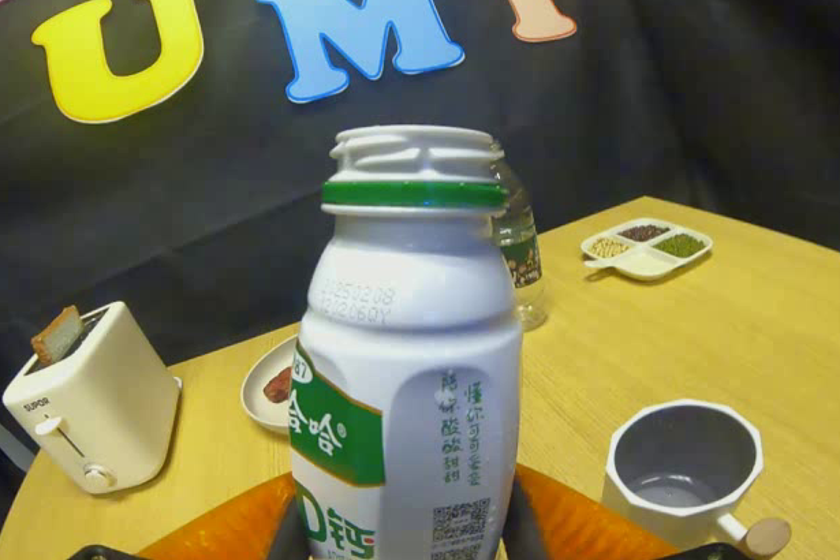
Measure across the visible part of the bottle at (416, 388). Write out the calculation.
Physical size ≈ 4.8 cm
Endpoints: (293, 384), (518, 392)
Apparent size = √((518 − 293)² + (392 − 384)²) = 225 px
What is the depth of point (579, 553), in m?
0.08
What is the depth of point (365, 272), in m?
0.08
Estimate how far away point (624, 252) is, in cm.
53.6
